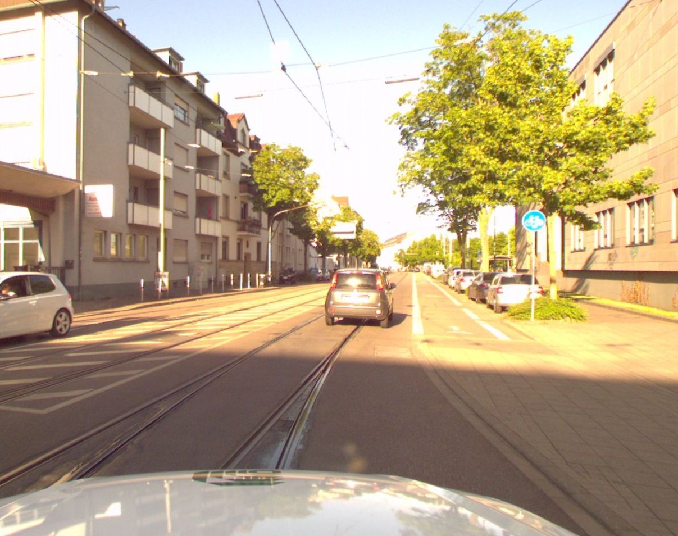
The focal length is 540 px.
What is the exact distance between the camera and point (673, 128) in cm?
2023

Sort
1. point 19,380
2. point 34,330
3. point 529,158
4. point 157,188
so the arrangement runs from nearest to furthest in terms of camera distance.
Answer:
point 19,380 → point 34,330 → point 529,158 → point 157,188

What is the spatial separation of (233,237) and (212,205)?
14.9ft

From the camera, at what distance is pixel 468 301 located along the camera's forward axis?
94.9 ft

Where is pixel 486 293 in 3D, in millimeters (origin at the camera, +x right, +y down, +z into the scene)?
(6090, 1102, 25829)

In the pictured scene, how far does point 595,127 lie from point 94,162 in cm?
1849

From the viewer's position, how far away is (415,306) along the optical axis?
76.2 ft

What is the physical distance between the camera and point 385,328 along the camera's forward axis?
1413cm

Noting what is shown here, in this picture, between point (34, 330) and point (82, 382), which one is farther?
point (34, 330)

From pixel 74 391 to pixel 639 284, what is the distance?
73.4 feet

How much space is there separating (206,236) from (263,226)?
1458 cm

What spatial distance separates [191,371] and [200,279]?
21.5 meters

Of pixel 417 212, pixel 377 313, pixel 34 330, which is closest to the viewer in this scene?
pixel 34 330

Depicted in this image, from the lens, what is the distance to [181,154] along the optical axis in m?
31.7

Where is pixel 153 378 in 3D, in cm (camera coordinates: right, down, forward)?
(-252, 147, 694)

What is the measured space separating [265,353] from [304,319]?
6.18m

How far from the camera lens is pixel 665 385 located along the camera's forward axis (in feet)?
28.0

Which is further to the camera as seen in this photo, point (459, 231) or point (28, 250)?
point (459, 231)

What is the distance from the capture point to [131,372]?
723cm

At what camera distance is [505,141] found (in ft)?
60.0

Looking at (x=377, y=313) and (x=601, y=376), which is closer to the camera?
(x=601, y=376)

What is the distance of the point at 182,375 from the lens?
7297mm

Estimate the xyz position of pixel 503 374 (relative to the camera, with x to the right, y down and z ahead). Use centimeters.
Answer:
(227, 154, 869)
